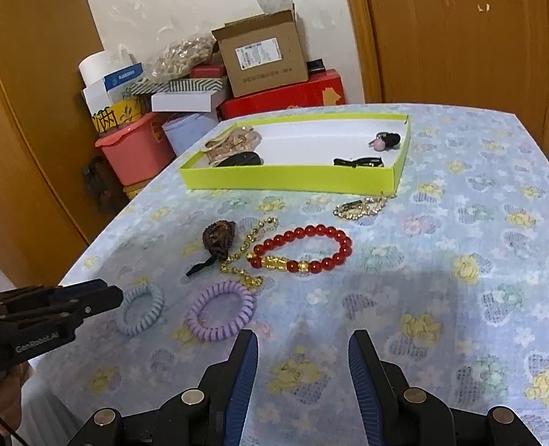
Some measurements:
The point at (266, 126) to the point at (502, 42), how far?
A) 202 millimetres
B) 1051 millimetres
C) 607 millimetres
D) 350 millimetres
Answer: B)
How far does the point at (43, 309) lie from the point of view of this shot?
A) 315 millimetres
B) 39 millimetres
C) 157 millimetres
D) 78 millimetres
Answer: C)
Determine whether the point at (298, 434) or the point at (266, 126) is closer to the camera.
A) the point at (266, 126)
B) the point at (298, 434)
Answer: B)
Checking: how far is the point at (315, 250) from my camera right now?
A) 709 millimetres
B) 247 millimetres
C) 499 millimetres
D) 352 millimetres
Answer: B)
